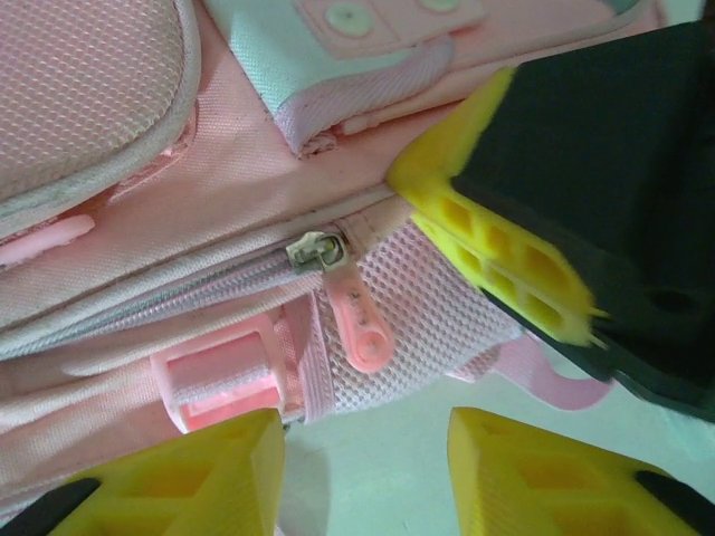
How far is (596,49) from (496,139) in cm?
2.8

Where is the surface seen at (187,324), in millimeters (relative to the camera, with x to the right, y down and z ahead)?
(-44, 15, 113)

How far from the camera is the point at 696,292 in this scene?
0.064m

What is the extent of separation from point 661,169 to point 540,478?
0.181 ft

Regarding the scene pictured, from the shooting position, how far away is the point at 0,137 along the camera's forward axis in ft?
0.306

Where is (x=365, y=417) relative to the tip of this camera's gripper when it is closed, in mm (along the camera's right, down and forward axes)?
(2, 36, 115)

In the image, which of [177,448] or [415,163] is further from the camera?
[415,163]

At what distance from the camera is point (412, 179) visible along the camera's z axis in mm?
103

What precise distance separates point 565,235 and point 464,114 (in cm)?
4.0

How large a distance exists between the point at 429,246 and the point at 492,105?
0.176 feet

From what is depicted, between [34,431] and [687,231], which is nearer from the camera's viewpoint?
[687,231]

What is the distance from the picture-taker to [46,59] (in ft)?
0.331

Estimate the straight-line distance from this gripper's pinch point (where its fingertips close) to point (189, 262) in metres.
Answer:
0.056

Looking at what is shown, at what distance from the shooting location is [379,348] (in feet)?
0.404

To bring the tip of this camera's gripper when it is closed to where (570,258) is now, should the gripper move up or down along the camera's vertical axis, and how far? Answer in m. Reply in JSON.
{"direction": "up", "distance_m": 0.036}

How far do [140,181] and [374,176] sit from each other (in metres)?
0.060

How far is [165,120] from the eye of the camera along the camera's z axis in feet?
0.347

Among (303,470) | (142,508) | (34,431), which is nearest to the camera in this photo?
(142,508)

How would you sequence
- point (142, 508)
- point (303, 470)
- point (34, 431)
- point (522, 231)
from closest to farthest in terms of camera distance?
point (142, 508) → point (522, 231) → point (34, 431) → point (303, 470)

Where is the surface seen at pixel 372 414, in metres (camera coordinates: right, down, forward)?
(0.007, 0.070, 0.209)

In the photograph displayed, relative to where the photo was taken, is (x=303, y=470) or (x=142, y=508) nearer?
(x=142, y=508)

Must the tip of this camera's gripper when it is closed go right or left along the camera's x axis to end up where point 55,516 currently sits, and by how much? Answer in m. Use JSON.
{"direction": "left", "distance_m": 0.041}

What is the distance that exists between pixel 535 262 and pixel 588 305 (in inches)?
0.49

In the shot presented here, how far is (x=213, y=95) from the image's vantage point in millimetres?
120

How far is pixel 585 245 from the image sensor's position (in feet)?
0.228

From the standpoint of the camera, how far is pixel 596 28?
0.159m

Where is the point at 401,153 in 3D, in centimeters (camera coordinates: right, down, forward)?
(1.2, -3.0, 11.6)
